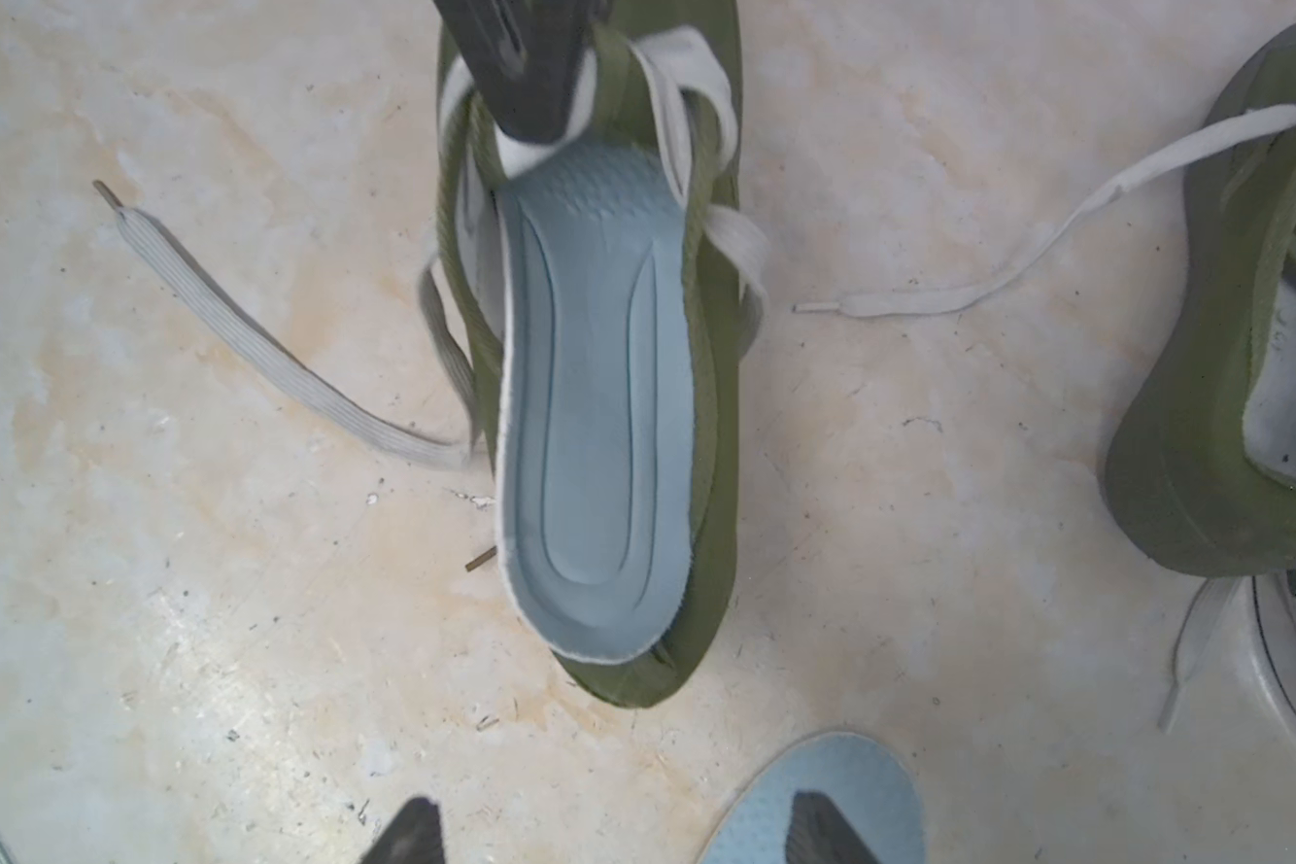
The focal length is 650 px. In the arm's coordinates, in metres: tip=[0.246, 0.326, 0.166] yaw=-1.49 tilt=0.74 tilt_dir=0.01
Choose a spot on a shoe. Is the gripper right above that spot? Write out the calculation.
Shoe: at (601, 248)
Going straight down, the gripper lands at: (599, 697)
Gap right in the picture ≈ -0.004 m
Gap up in the picture ≈ 0.116 m
Picture right, in the arm's axes = (cos(yaw), sin(yaw)) = (cos(-1.49), sin(-1.49)) = (0.081, -0.997)
Picture up, in the arm's axes = (-sin(yaw), cos(yaw)) = (0.997, 0.081)
Move = gap right * picture right + gap up * picture up = -0.004 * (0.081, -0.997) + 0.116 * (0.997, 0.081) = (0.115, 0.013) m
Goal = tip + move = (0.246, 0.326) + (0.115, 0.013) = (0.361, 0.339) m
Distance to move = sqrt(0.115^2 + 0.013^2) = 0.116 m
Lined up (within 0.02 m)? 0.116 >= 0.02, so no
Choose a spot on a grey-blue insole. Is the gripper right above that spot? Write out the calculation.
Grey-blue insole: at (601, 373)
Going straight down, the gripper lands at: (599, 697)
Gap right in the picture ≈ -0.002 m
Gap up in the picture ≈ 0.086 m
Picture right, in the arm's axes = (cos(yaw), sin(yaw)) = (cos(-1.49), sin(-1.49)) = (0.081, -0.997)
Picture up, in the arm's axes = (-sin(yaw), cos(yaw)) = (0.997, 0.081)
Move = gap right * picture right + gap up * picture up = -0.002 * (0.081, -0.997) + 0.086 * (0.997, 0.081) = (0.086, 0.009) m
Goal = tip + move = (0.246, 0.326) + (0.086, 0.009) = (0.332, 0.335) m
Distance to move = sqrt(0.086^2 + 0.009^2) = 0.086 m
Lined up (within 0.02 m)? 0.086 >= 0.02, so no
